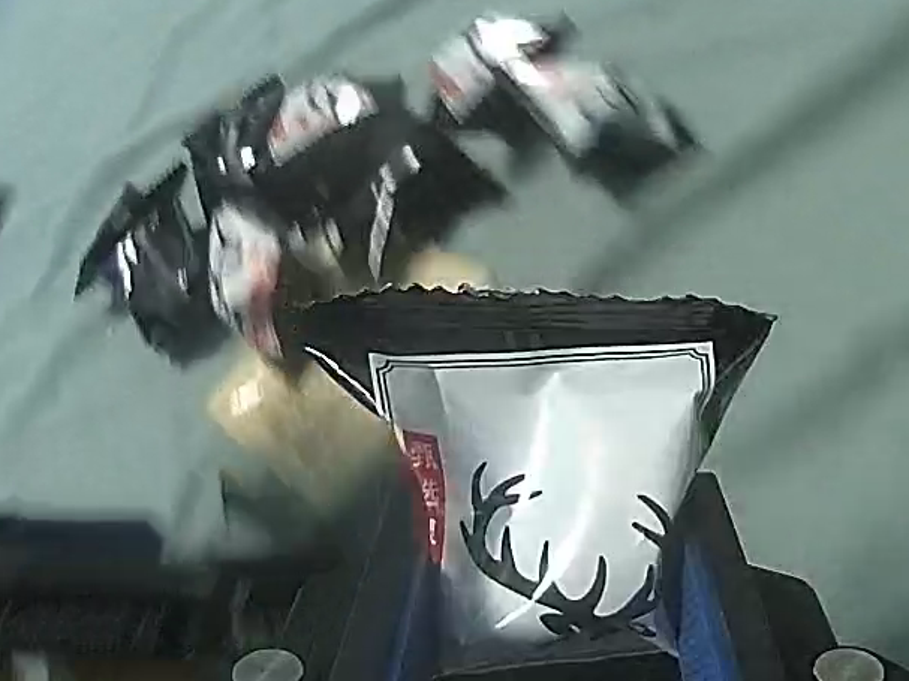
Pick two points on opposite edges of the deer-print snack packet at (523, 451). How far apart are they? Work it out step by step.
Actual size ≈ 4.3 cm
Opposite edges: (517, 655), (528, 293)
Size in pixels = sqrt((528 - 517)^2 + (655 - 293)^2) = 362 px
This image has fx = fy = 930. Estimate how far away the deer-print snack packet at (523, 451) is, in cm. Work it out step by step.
Depth = focal length * actual size / size in pixels = 930 * 4.3 / 362 = 11.0 cm
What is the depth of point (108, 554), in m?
0.163
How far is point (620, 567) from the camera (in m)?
0.099
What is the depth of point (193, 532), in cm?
29.3
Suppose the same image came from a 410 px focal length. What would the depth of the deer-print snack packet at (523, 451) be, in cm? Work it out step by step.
Depth = focal length * actual size / size in pixels = 410 * 4.3 / 362 = 4.9 cm
